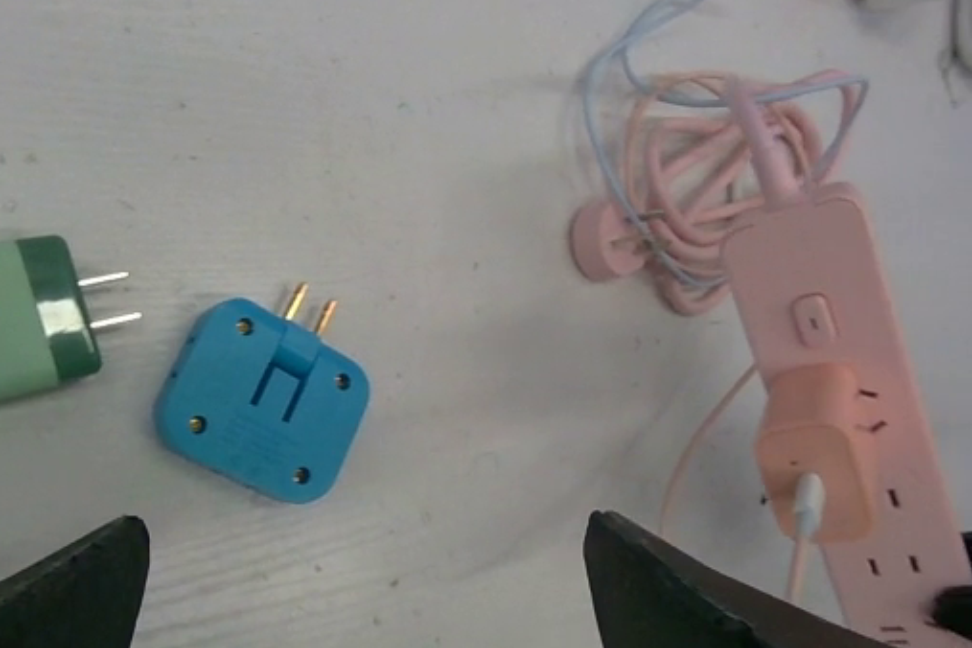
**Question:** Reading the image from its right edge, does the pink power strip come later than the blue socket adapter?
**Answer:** No.

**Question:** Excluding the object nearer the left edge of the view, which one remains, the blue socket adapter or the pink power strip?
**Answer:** The pink power strip.

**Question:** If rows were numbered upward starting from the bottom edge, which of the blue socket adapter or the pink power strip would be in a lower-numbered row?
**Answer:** The blue socket adapter.

